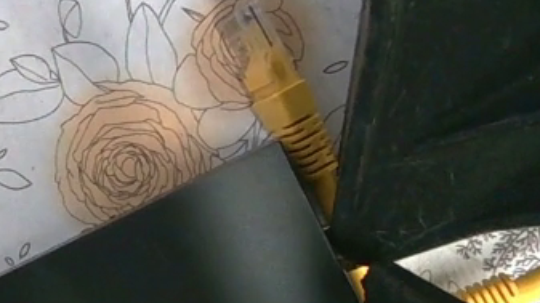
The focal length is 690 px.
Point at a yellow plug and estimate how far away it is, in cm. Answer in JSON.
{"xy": [274, 84], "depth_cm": 15.6}
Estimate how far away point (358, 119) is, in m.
0.123
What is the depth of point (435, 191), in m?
0.131
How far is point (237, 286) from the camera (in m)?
0.148
